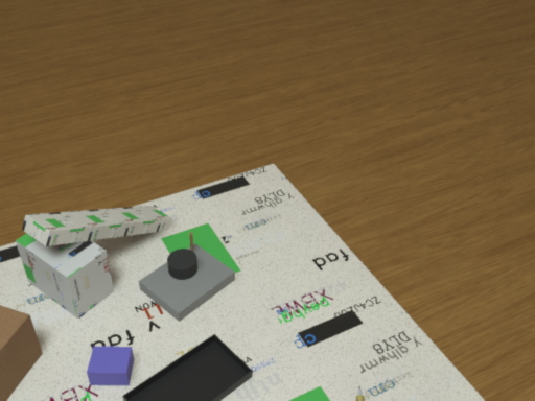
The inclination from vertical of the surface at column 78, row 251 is 90°.
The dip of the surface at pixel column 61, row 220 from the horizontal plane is 30°.
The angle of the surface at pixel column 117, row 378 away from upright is 0°.
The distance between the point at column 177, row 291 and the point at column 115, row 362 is 14cm.
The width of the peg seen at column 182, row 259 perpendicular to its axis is 4cm.
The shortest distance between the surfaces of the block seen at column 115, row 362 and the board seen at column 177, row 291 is 8cm.
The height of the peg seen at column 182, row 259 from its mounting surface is 2cm.
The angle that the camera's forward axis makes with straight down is 50°.
